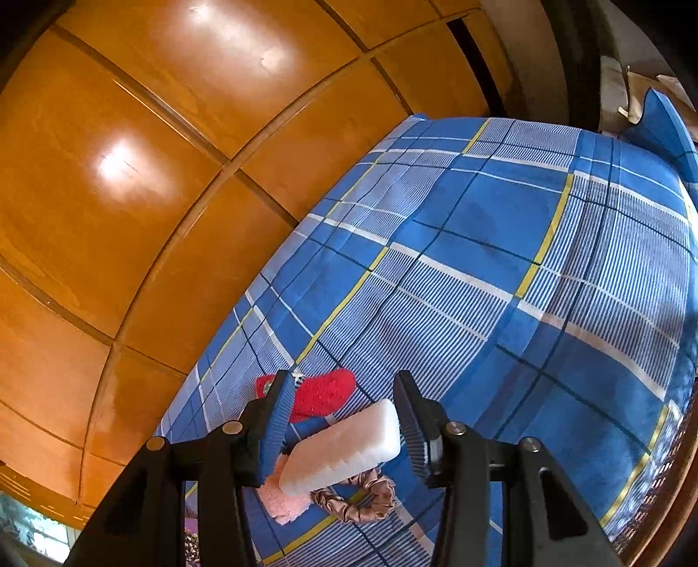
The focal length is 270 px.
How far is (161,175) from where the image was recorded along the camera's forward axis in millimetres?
319

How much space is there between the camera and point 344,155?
472 mm

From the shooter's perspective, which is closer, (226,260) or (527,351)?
(527,351)

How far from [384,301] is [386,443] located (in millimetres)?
144

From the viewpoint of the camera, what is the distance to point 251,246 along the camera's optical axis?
460 mm

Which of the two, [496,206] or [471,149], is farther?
[471,149]

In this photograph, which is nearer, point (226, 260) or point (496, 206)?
point (496, 206)

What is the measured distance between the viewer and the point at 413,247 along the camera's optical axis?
10.71 inches

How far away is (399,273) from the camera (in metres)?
0.27

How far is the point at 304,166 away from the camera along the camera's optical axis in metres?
0.44

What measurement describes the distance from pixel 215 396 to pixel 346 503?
0.28m

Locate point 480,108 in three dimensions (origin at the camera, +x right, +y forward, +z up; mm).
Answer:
(430, 589, 615)

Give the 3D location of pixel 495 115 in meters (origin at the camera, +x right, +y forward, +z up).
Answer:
(0.516, 0.627, 0.638)

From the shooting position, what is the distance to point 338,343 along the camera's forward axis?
0.27 metres

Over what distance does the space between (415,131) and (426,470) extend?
50.7 centimetres

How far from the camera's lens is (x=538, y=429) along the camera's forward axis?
0.12 meters

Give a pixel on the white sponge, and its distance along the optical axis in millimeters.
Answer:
(345, 449), 161 millimeters

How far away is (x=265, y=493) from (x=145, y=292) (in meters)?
0.39
